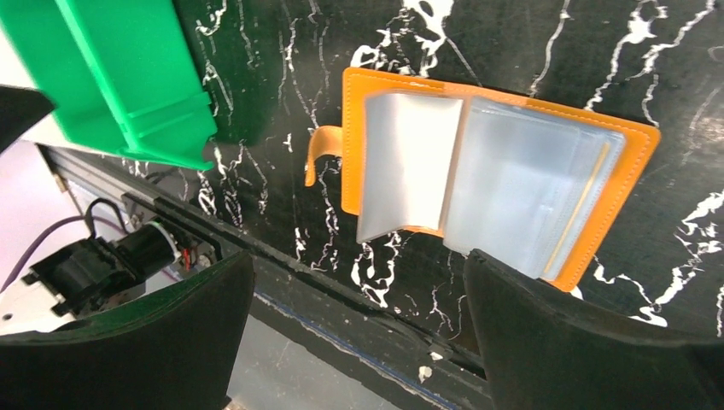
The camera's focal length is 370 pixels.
<question>How far from the camera would you say the spot at x=20, y=240 is? Measure in meters.</question>
<answer>It's about 0.621 m away.</answer>
<question>Does the camera see the spot at x=85, y=204 at a greater distance than the spot at x=673, y=73? (yes/no)</question>
<answer>yes</answer>
<question>Estimate depth: the spot at x=211, y=311. Measure in meters.</question>
<answer>Roughly 0.106 m.</answer>
<question>For this image, determine the depth of the spot at x=247, y=294. Measure in meters.</question>
<answer>Roughly 0.138 m from the viewpoint.</answer>
<question>I'd like to know the distance between the spot at x=247, y=294 and the spot at x=20, y=240. Measure in meters.</question>
<answer>Looks like 0.723 m.</answer>
<question>What's the depth to the spot at x=228, y=296? Measure in meters.</question>
<answer>Approximately 0.120 m.</answer>
